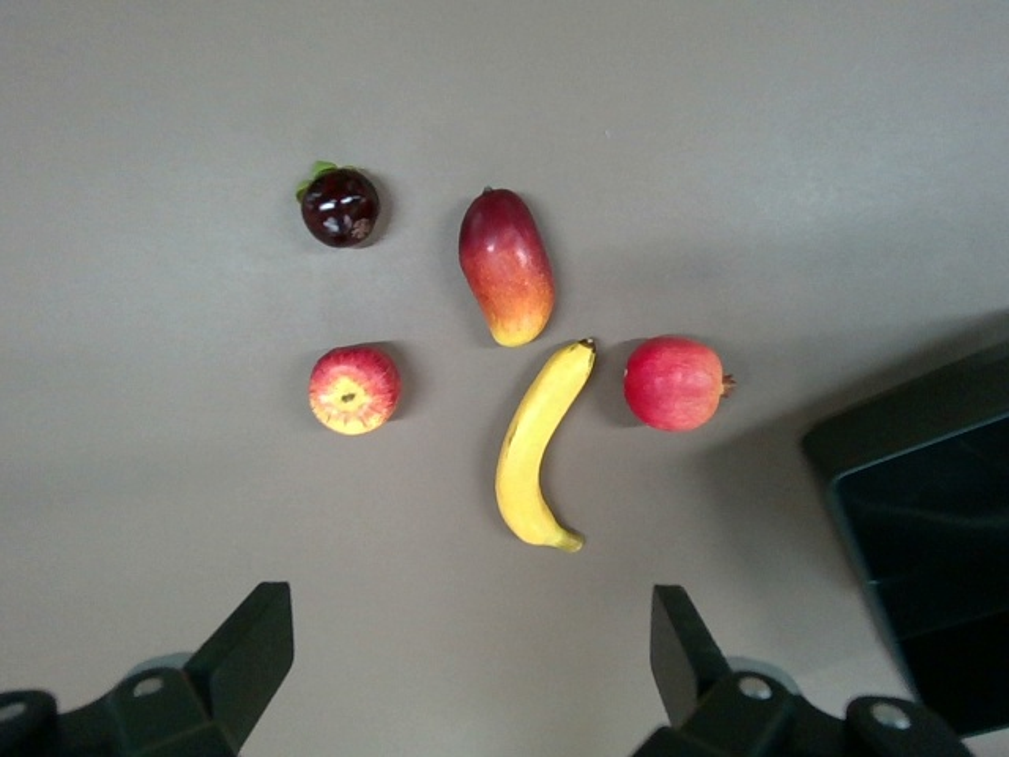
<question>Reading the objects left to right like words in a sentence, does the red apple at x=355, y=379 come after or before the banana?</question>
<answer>before</answer>
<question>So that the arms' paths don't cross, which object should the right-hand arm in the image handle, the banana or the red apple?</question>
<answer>the banana</answer>
